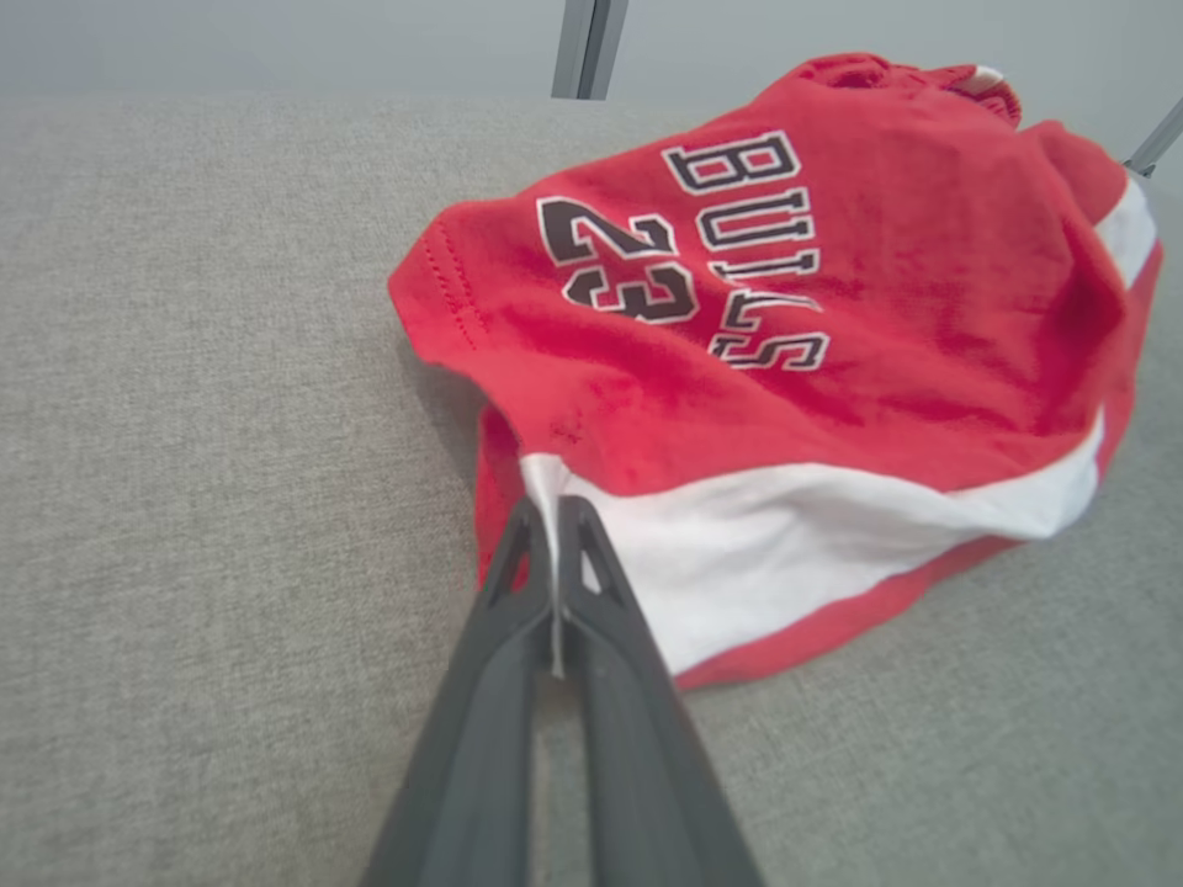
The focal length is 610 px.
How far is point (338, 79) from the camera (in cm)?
53.3
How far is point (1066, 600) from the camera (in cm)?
16.1
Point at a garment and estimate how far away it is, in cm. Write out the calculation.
Location: (789, 322)
Edges: (707, 123), (903, 607)
Size in the image = √((903 - 707)² + (607 - 123)²) = 522 px
Real size ≈ 12.2 cm
Distance = focal length × real size / size in the image = 610 × 12.2 / 522 = 14.3 cm
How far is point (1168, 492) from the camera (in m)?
0.20
